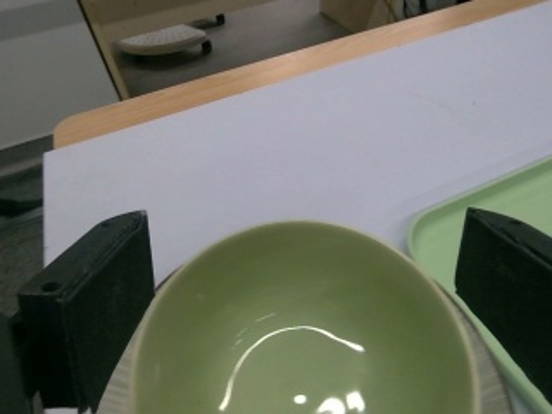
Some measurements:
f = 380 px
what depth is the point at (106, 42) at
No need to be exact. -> 47 inches
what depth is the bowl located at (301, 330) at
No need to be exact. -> 8 inches
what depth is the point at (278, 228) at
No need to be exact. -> 7 inches
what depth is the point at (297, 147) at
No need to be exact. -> 13 inches
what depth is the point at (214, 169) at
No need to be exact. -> 12 inches
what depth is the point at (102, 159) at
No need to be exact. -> 13 inches
